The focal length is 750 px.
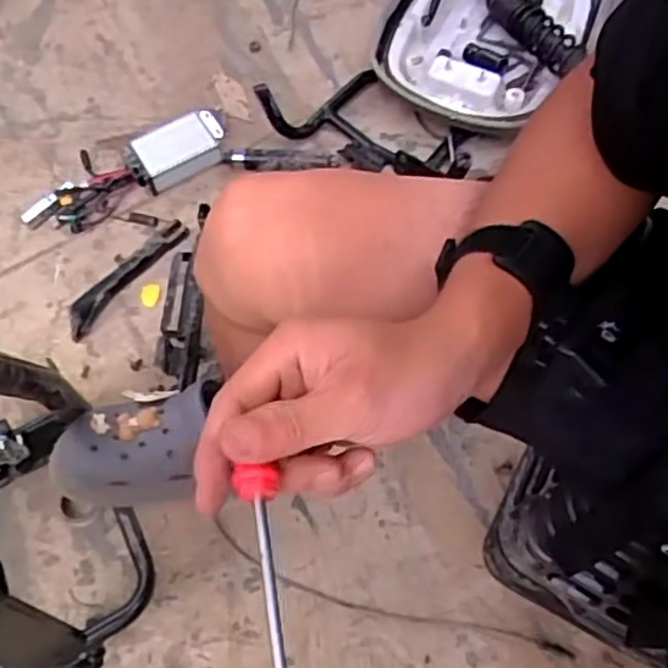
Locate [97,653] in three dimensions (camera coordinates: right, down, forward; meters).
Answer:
(-0.220, 0.297, 0.681)

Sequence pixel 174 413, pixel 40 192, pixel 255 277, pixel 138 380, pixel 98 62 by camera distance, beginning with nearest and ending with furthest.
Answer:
1. pixel 255 277
2. pixel 174 413
3. pixel 138 380
4. pixel 40 192
5. pixel 98 62

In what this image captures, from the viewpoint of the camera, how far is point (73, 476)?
2.356 ft

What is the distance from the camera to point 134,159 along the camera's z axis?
3.123 feet

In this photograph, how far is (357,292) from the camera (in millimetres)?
411

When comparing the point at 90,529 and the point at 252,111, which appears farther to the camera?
the point at 252,111

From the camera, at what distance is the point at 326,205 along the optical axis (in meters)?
0.420

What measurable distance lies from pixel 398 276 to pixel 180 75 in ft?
2.629

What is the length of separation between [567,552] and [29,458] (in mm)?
583

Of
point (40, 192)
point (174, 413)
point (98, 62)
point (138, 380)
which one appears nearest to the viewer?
point (174, 413)

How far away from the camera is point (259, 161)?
966 millimetres

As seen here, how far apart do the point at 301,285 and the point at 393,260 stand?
0.176ft

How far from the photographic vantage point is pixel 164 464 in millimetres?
737

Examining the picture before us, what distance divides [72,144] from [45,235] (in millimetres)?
151

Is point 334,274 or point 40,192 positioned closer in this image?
point 334,274

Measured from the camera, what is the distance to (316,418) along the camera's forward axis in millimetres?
292

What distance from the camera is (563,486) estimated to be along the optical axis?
61.3 centimetres

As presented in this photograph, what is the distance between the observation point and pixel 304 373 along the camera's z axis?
0.311 meters

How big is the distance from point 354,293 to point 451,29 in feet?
2.560

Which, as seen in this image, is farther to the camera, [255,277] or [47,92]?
[47,92]

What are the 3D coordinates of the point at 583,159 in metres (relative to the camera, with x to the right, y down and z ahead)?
(0.131, -0.092, 0.399)

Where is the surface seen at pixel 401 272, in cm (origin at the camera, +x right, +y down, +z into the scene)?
(3.7, -3.4, 41.4)

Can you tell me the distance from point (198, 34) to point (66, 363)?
21.36 inches
